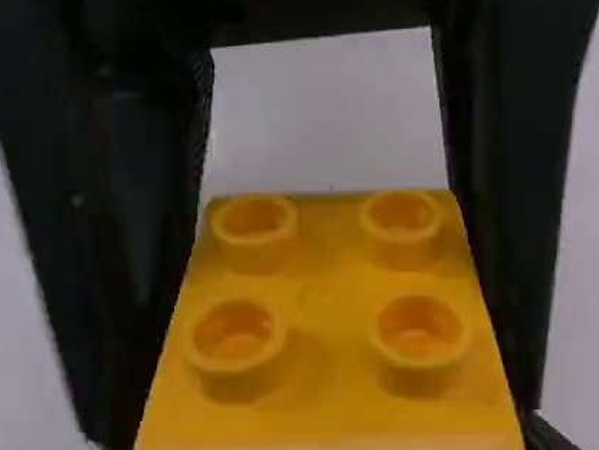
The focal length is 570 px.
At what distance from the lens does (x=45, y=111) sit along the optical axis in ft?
0.209

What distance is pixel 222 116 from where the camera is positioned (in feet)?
0.659

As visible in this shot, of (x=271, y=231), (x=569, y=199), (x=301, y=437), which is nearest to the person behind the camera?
(x=301, y=437)

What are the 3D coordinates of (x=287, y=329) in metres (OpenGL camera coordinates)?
(-0.001, -0.013, -0.072)

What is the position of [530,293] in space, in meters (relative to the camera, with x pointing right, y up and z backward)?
(0.027, -0.008, -0.065)

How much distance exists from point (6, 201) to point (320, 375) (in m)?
0.136

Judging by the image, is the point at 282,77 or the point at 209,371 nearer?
the point at 209,371

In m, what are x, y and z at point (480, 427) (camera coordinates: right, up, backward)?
(0.020, -0.023, -0.061)

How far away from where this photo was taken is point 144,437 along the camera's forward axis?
6.3 cm

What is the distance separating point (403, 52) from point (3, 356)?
182 millimetres

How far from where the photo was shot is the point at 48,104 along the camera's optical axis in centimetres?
6.3

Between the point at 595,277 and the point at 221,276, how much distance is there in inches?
4.03

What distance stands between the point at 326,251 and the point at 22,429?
0.248 ft

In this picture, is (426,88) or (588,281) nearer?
(588,281)

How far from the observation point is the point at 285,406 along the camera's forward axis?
0.065m

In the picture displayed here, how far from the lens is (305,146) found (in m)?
0.184

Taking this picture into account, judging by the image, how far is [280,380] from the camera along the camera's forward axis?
6.7 centimetres

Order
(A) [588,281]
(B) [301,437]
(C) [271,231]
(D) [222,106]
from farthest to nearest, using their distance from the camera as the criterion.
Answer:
(D) [222,106] > (A) [588,281] > (C) [271,231] > (B) [301,437]

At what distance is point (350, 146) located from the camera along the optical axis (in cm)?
18.3

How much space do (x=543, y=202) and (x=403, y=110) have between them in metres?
0.144

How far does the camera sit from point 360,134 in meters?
0.188

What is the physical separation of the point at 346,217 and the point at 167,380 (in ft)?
0.120

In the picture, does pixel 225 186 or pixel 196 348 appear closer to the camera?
pixel 196 348
